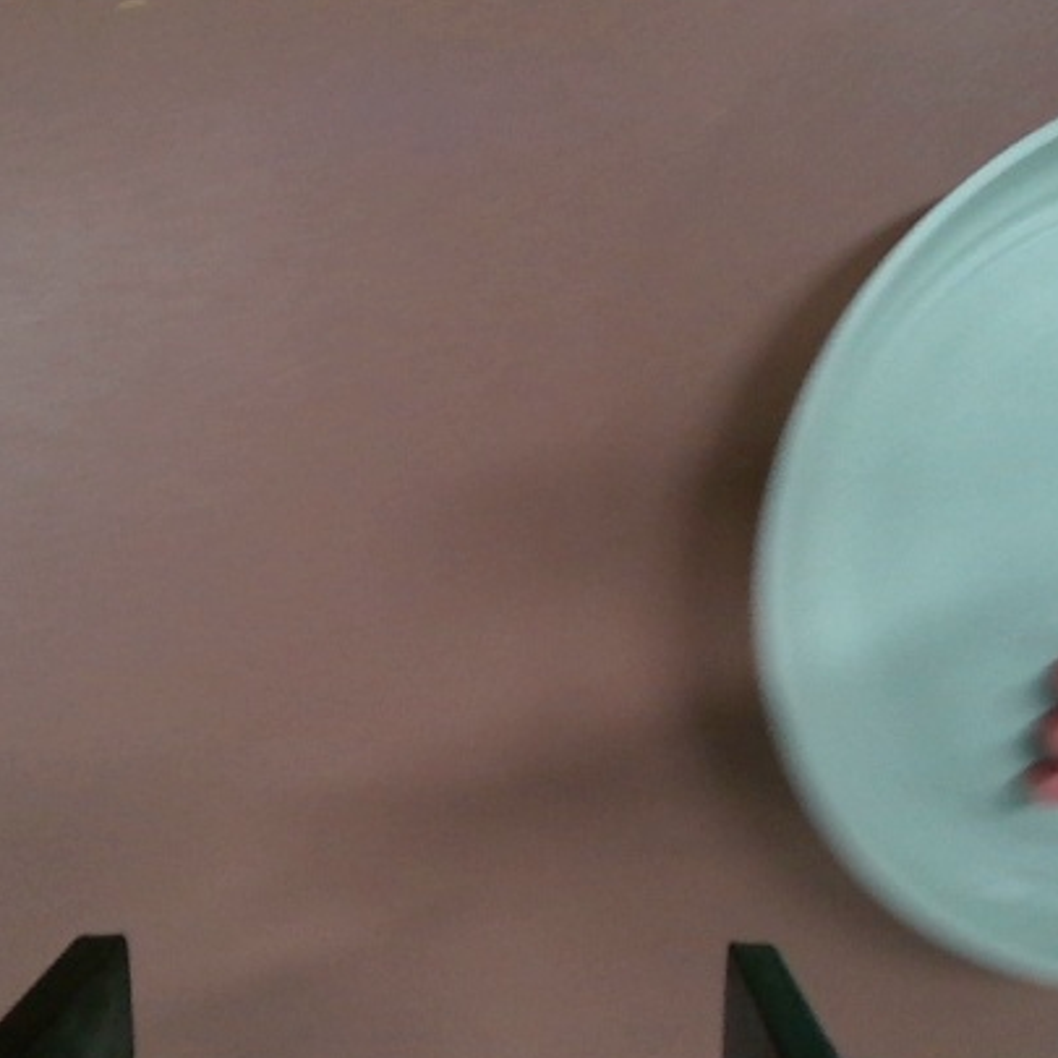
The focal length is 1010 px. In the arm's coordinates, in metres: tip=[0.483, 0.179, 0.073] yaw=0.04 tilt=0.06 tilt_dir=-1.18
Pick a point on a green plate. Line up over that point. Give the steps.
Green plate: at (993, 440)
Spot straight below the gripper: (447, 791)
Error right in the image ≈ 0.123 m
Error up in the image ≈ 0.082 m
Image right, in the arm's axes = (cos(yaw), sin(yaw)) = (cos(0.04), sin(0.04)) = (0.999, 0.040)
Image up, in the arm's axes = (-sin(yaw), cos(yaw)) = (-0.040, 0.999)
Move = error right × image right + error up × image up = 0.123 × (0.999, 0.040) + 0.082 × (-0.040, 0.999) = (0.120, 0.087) m
Target = tip + move = (0.483, 0.179) + (0.120, 0.087) = (0.603, 0.266) m
Distance to move = √(0.120² + 0.087²) = 0.148 m
Lined up before moving (within 0.02 m)? 0.148 ≥ 0.02, so no
